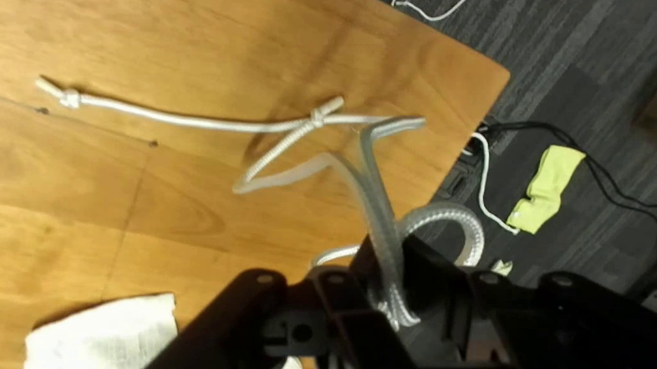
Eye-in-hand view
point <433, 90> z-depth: 0.354 m
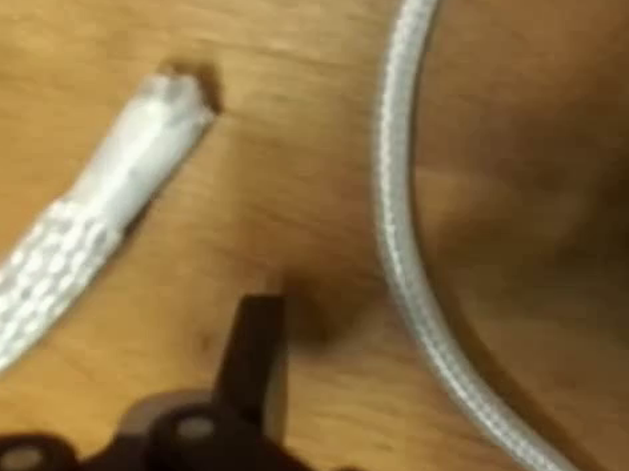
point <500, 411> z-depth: 0.171 m
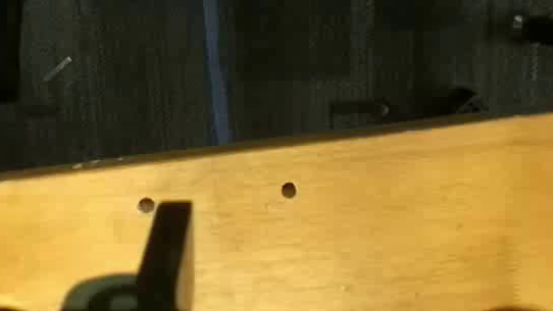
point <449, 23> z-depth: 1.365 m
